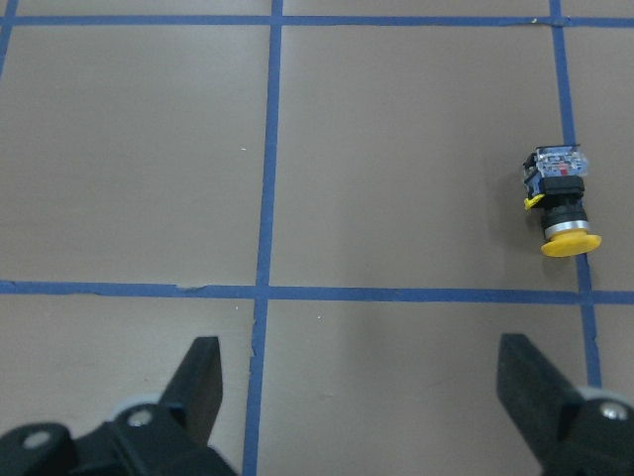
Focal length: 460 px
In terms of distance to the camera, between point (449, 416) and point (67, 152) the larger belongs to point (67, 152).
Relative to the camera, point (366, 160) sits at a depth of 368 mm.
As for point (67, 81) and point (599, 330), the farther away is point (67, 81).
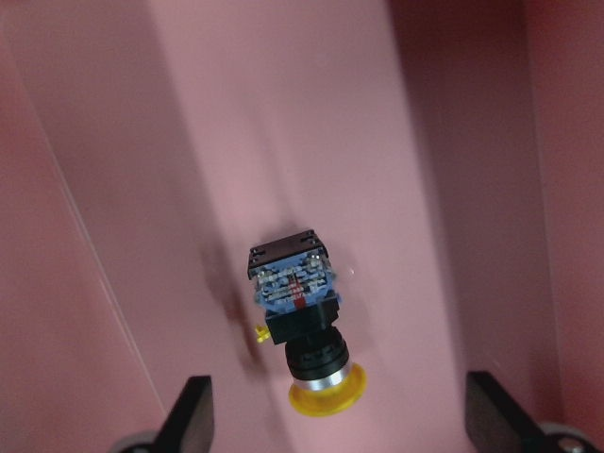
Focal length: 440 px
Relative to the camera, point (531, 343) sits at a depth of 242 mm.
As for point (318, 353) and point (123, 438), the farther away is point (123, 438).
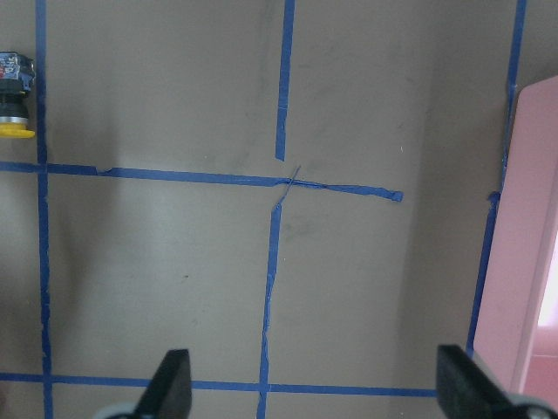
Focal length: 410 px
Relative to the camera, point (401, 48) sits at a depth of 410 mm.
